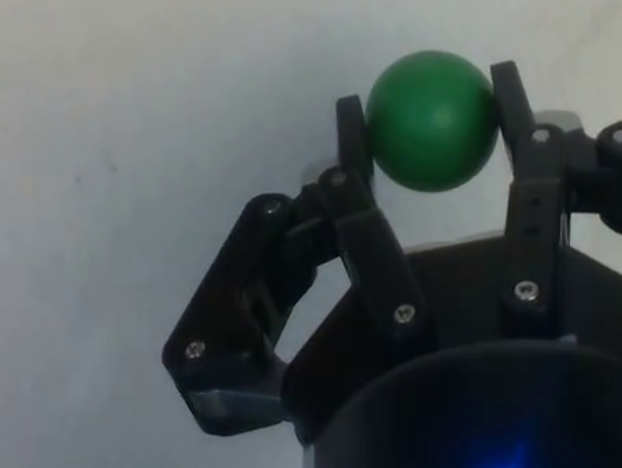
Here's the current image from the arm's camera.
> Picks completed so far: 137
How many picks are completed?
137 picks.
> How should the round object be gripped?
Hold it gently on opposite sides near its middle so it doesn't slip or roll away.
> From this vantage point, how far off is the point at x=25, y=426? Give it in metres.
Around 0.459 metres
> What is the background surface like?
A plain, pale whitish-grey surface.
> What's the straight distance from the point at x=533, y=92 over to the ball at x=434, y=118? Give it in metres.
Around 0.184 metres
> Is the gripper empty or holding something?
The gripper has something held between its two fingers.
